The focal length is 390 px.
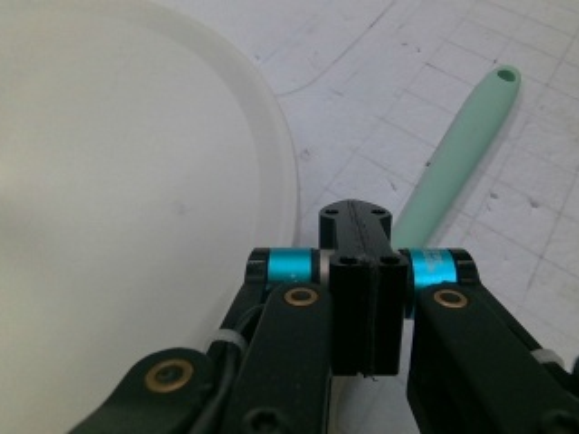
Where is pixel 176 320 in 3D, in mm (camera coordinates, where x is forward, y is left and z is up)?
(105, 29, -27)

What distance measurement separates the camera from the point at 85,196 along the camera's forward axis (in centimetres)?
12.3

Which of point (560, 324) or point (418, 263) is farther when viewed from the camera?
point (560, 324)

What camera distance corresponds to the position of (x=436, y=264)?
0.08 m

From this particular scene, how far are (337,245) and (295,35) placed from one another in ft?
0.41

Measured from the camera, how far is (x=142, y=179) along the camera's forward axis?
0.414 ft

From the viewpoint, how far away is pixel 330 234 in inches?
3.78

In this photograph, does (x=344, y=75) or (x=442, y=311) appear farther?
(x=344, y=75)

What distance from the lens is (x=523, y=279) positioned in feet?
0.39

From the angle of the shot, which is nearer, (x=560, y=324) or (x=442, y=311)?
(x=442, y=311)

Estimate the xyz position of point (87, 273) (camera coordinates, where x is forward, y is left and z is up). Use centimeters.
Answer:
(11.1, 5.6, -1.6)

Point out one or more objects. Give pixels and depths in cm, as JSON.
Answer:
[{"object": "handle", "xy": [458, 150], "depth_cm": 13.6}]

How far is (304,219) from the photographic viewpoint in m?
0.13

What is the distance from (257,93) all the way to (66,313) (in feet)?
0.30

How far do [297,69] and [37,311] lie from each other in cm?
12.5

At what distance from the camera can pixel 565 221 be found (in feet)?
0.42

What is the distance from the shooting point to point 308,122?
150 mm

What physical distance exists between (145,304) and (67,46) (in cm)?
11.4
